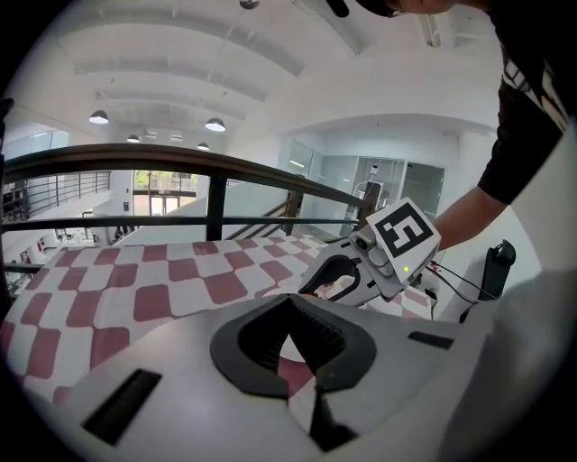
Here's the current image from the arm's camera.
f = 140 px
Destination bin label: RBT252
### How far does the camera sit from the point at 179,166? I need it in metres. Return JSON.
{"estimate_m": 0.34}

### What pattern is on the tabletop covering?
It has a red and white checkered pattern.

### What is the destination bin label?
RBT252

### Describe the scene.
A wide fisheye view shows a checkered surface beside a railing in a bright, white-walled indoor space with hanging lamps. On the right, a person's arm reaches toward a handheld gripper device with a black and white marker on it. The camera's own gripper jaws are in the foreground.

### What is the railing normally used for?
It keeps people from falling over the edge.

